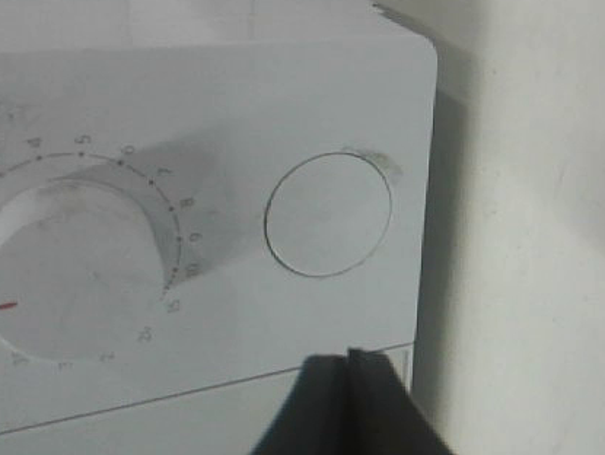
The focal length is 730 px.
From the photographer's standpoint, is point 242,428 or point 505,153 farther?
point 242,428

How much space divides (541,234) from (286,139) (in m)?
0.07

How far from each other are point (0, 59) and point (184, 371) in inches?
3.60

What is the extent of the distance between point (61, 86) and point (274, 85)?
0.05 metres

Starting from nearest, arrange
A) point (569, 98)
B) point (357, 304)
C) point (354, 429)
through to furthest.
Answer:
1. point (354, 429)
2. point (569, 98)
3. point (357, 304)

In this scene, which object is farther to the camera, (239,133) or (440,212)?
(440,212)

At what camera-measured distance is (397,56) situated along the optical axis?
18.4cm

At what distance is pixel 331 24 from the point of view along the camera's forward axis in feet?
0.64

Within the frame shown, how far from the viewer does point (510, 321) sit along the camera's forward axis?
199mm

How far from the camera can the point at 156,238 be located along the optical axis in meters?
0.18

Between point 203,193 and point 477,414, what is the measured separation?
0.362 ft

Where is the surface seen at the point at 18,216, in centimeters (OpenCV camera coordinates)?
(-6.0, -0.2, 15.8)

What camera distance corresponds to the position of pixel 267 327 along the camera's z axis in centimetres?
20.3

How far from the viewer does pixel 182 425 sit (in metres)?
0.21

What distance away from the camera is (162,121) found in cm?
17.1

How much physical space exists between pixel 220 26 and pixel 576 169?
9.5 cm

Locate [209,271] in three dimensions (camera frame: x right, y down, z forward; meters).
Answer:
(-0.024, 0.011, 0.189)

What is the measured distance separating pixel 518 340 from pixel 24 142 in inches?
5.24

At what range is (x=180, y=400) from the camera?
204 mm

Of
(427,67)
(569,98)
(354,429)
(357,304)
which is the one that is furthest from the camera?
(357,304)

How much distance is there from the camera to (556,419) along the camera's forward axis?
184 mm

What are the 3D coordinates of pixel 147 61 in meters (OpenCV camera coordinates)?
(-0.034, -0.037, 0.165)
